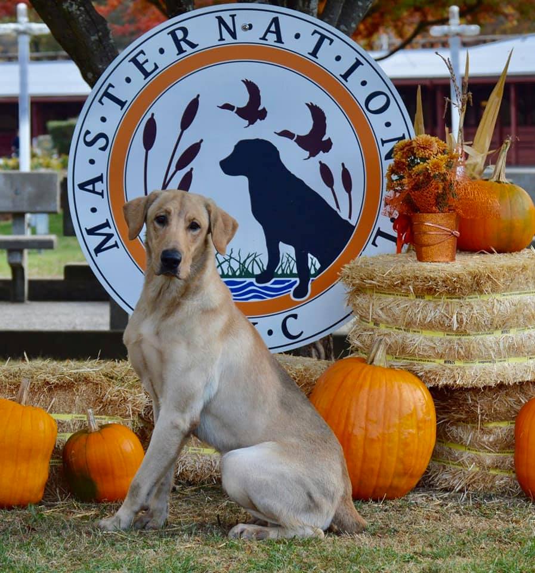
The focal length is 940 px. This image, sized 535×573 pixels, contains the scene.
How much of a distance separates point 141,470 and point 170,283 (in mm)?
876

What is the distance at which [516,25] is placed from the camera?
32.7 metres

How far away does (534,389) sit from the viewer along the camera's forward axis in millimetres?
5508

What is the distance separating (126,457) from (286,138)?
2.31m

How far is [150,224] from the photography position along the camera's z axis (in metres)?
4.37

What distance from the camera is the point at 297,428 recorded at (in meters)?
4.52

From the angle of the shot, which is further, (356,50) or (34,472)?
(356,50)

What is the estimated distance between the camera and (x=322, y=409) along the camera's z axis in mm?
5254

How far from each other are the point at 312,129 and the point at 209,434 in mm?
2372

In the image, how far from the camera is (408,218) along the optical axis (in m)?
5.53

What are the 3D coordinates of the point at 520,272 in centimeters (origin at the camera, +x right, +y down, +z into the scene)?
(142, -8, 527)

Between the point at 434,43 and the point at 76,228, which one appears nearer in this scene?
the point at 76,228

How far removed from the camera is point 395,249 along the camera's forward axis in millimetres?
6098

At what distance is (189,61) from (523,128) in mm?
27336

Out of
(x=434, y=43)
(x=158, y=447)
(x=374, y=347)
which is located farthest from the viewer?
(x=434, y=43)

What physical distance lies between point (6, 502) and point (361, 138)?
308 centimetres

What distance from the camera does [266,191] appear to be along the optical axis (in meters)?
6.10

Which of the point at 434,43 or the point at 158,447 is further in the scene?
the point at 434,43

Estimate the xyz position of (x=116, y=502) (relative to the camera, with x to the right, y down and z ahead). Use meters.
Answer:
(-0.83, 1.19, 5.15)

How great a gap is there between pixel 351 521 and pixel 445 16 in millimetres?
8052

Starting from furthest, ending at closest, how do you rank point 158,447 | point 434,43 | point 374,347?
point 434,43
point 374,347
point 158,447

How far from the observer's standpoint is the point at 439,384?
5.21 m

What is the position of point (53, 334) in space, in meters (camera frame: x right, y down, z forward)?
(-1.80, 0.40, 7.90)
